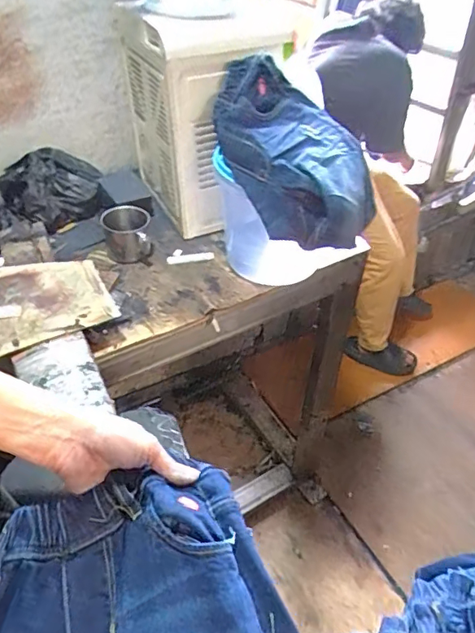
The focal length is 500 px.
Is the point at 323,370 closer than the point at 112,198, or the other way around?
the point at 112,198

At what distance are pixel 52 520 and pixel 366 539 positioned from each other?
1.163 metres

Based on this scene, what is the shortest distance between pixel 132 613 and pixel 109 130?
96.4cm

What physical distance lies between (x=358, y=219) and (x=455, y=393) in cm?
130.3

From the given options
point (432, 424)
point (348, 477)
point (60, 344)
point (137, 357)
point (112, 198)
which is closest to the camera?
point (60, 344)

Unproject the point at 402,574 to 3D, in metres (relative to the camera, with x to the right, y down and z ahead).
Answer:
(0.443, 0.692, 1.338)

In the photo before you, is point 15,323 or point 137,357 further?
point 137,357

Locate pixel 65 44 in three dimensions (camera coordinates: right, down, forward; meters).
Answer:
(-0.333, -0.526, 0.963)

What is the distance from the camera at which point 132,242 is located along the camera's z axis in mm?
874

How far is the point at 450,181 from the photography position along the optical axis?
5.996ft

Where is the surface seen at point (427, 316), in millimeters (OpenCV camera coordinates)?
(729, 2, 1910)

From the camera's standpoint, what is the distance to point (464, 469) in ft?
5.140

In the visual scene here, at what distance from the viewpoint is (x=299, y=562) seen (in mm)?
1341

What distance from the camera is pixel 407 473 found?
1549mm

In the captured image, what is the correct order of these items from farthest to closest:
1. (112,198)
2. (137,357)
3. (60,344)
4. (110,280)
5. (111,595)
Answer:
(112,198), (110,280), (137,357), (60,344), (111,595)

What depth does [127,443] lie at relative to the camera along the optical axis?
1.488 feet

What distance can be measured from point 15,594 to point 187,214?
0.664 meters

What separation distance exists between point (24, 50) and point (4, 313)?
57.0 centimetres

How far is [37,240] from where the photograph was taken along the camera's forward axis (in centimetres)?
86.8

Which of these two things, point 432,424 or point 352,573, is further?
point 432,424

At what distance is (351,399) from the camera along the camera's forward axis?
1.663 meters

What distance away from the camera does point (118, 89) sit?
1007 millimetres

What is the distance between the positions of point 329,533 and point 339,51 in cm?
126.3
